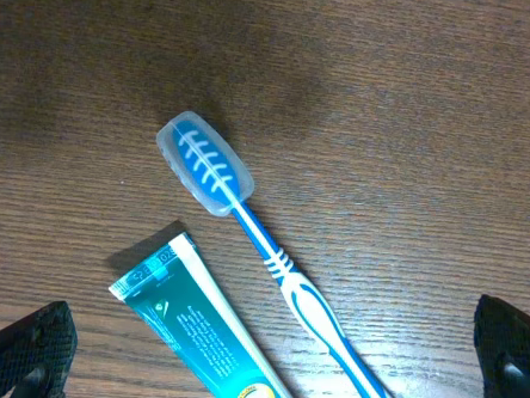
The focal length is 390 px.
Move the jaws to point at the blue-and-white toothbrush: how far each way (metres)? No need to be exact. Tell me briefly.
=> The move is 0.02 metres left and 0.02 metres up.
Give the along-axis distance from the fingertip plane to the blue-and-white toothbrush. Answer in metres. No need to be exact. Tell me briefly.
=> Something like 0.05 metres.
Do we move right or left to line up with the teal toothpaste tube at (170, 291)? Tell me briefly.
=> The answer is left.
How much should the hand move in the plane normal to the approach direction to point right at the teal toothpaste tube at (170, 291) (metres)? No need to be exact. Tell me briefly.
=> The gripper should go 0.03 metres left and 0.03 metres down.
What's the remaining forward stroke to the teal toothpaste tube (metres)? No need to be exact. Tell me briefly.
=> Estimated 0.04 metres.
